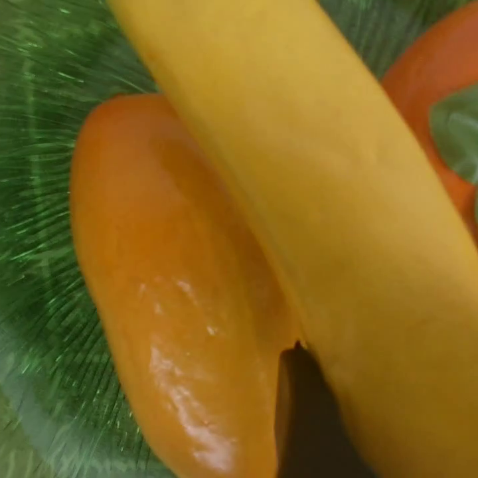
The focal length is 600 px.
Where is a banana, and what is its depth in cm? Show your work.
Position in the image: (322, 198)
Edge pixels: (273, 268), (436, 177)
Span in pixels = sqrt((436 - 273)^2 + (268 - 177)^2) = 187 px
Real span: about 2.8 cm
Distance = focal length * real span / span in pixels = 600 * 2.8 / 187 = 9.0 cm
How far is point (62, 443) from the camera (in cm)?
22.5
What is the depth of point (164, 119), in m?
0.155
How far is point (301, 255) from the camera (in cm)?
9.2
